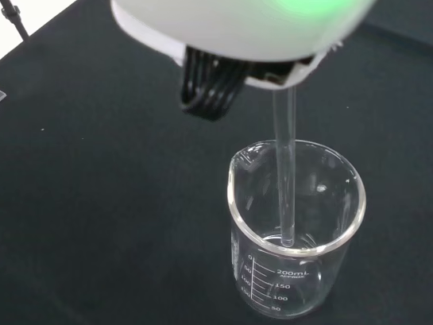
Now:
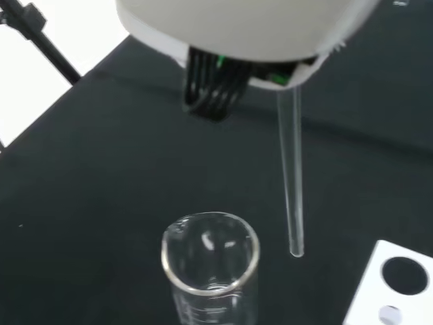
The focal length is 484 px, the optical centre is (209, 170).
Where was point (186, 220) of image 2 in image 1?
[258, 147]
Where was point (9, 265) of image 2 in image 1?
[23, 175]
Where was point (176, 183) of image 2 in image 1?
[236, 102]
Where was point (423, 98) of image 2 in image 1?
out of view
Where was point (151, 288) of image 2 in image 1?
[196, 226]
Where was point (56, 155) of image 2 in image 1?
[91, 49]
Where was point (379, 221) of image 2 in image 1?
out of view
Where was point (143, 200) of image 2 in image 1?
[193, 117]
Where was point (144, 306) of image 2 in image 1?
[186, 248]
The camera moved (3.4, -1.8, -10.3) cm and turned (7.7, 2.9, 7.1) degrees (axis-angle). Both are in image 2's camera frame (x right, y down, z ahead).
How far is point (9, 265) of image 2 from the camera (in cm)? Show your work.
Match in image 1: (23, 175)
Lens distortion: small
With the camera's turn undone = (23, 175) rotated by (-7.7, -2.9, -7.1) degrees = (-2, 267)
Disparity in x = -2 - 9 = -11 px
Pixels from centre = -2 - 209 = -211 px
Depth = (focal length · move right - pixels from centre · move ahead) / disparity = (484 · 3.4 - (-211) · (-10.3)) / (-11) = (1645.6 - 2173.3) / (-11) = -527.7 / (-11) = 48.0 cm
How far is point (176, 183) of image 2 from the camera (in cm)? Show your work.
Match in image 1: (236, 102)
Lens distortion: small
With the camera's turn undone = (236, 102) rotated by (-7.7, -2.9, -7.1) degrees = (207, 166)
Disparity in x = 207 - 176 = 31 px
Pixels from centre = 207 - 209 = -2 px
Depth = (focal length · move right - pixels from centre · move ahead) / disparity = (484 · 3.4 - (-2) · (-10.3)) / 31 = (1645.6 - 20.6) / 31 = 1625 / 31 = 52.4 cm
